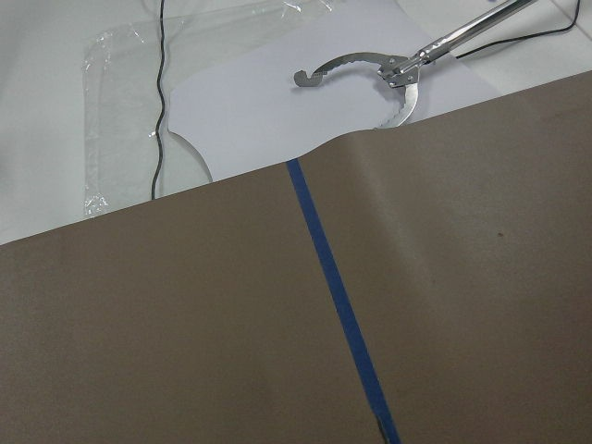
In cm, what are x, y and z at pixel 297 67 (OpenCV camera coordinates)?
(0.1, -20.1, 55.3)

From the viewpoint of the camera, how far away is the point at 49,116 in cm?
56.9

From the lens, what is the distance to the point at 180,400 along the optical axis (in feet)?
0.884

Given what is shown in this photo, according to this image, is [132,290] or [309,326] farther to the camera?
[132,290]

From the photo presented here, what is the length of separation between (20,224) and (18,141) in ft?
0.443

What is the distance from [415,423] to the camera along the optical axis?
24.9cm

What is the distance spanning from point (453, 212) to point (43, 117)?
536 mm

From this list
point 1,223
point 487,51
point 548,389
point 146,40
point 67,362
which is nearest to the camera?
point 548,389

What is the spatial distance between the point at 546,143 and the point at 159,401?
335mm

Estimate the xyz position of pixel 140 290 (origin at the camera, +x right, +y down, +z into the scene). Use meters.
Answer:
(-0.112, 0.048, 0.309)

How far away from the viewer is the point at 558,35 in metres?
0.541

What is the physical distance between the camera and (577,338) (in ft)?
0.858

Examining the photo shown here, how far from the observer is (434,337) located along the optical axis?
271mm

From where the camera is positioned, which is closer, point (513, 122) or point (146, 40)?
point (513, 122)

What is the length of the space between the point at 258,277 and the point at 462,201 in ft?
0.520

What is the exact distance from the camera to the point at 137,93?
0.567 meters

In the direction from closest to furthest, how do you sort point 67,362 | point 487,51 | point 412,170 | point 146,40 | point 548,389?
1. point 548,389
2. point 67,362
3. point 412,170
4. point 487,51
5. point 146,40

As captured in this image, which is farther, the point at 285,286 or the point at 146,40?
the point at 146,40

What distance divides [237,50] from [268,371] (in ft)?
1.514

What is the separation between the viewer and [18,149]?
54.7 centimetres

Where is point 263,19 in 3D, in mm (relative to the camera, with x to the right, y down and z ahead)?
(-48, -293, 615)

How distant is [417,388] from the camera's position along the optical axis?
10.14 inches

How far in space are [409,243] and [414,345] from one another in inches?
2.79
